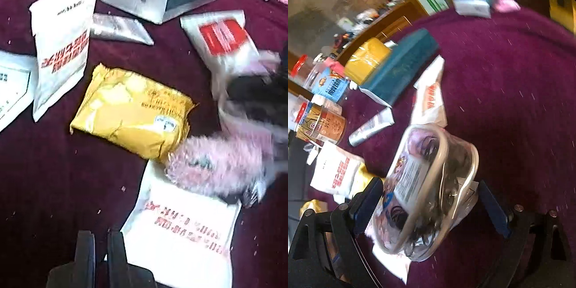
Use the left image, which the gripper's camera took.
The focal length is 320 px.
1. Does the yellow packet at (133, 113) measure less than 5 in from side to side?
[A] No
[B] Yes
[B] Yes
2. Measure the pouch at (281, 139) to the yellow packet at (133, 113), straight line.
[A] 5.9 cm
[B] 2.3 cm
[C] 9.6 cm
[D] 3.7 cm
[C] 9.6 cm
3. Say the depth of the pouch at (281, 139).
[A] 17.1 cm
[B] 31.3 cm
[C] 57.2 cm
[A] 17.1 cm
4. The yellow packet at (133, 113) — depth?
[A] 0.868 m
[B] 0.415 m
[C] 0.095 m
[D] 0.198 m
[D] 0.198 m
